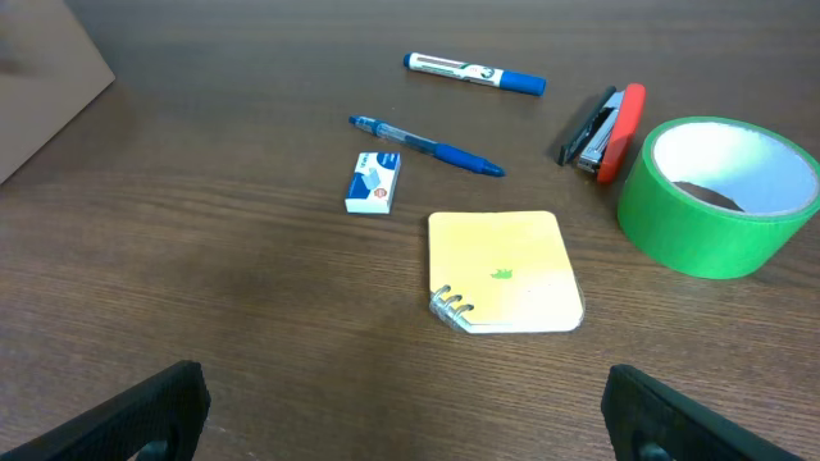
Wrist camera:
Q: how much do i slide the jaws over and up or down so they're lined up on the blue marker at (479, 74)
Tell me briefly.
A: That's 0.07 metres to the right and 0.04 metres up.
Q: Compute the lateral displacement of the blue pen at (442, 151) from the center of the fingertips. Tell me briefly.
A: 0.03 metres to the right, approximately.
Q: Tell me if the green tape roll at (721, 194) is further right than the fingers.
A: yes
Q: In this image, how far are the gripper's fingertips from the small white-blue eraser box at (372, 190)? Tell me briefly.
A: 0.21 metres.
